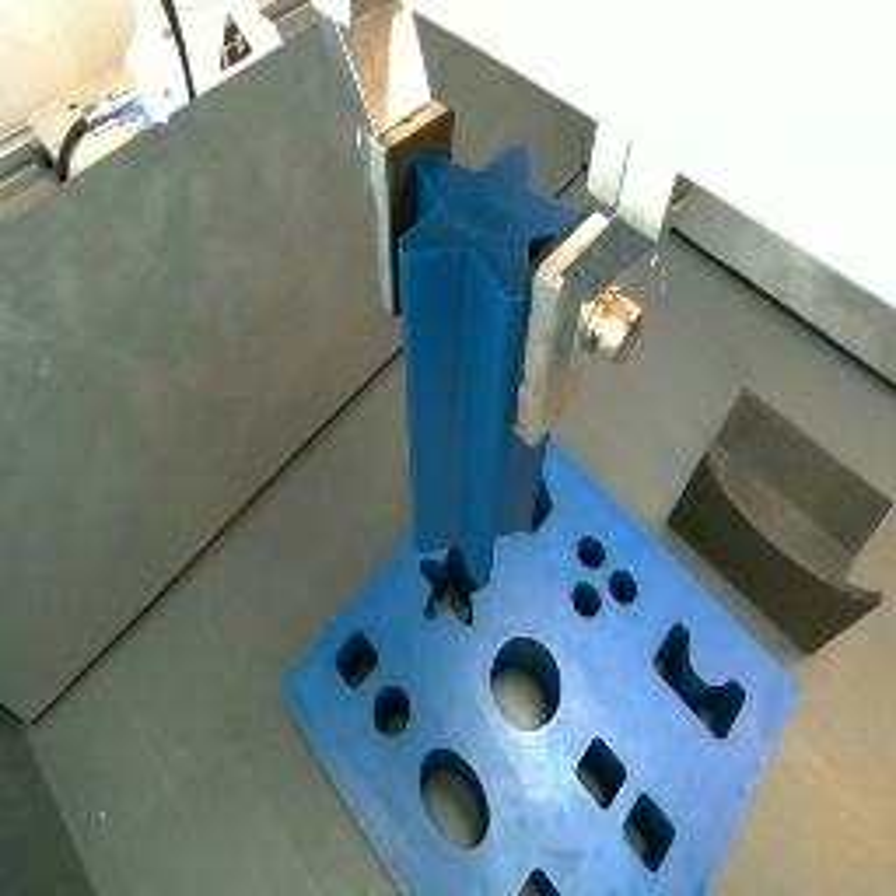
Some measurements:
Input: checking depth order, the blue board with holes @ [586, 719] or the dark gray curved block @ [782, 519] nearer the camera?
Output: The blue board with holes
